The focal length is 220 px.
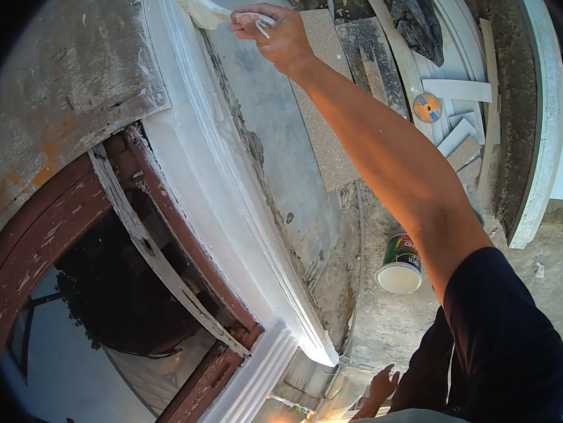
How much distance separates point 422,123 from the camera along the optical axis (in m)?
0.515

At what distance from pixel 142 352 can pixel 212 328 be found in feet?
1.838

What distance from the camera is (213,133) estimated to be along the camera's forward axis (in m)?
0.316

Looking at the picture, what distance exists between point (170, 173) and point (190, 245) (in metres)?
0.147

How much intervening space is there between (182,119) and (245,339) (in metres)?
0.553

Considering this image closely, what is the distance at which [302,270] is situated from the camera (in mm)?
623

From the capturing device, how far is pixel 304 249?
621mm

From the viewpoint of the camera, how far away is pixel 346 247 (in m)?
0.905

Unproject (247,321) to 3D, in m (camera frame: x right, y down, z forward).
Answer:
(-0.096, 0.299, 0.535)

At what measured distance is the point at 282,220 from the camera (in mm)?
532

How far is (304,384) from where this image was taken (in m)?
1.586

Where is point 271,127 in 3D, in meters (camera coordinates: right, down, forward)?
(-0.025, -0.200, 0.486)

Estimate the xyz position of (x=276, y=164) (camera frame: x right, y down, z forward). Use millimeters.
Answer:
(-12, -111, 507)

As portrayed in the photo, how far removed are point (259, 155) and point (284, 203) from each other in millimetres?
139

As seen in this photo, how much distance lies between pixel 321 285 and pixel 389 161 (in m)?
0.626

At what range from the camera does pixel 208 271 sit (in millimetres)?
438

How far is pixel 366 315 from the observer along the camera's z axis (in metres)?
1.335
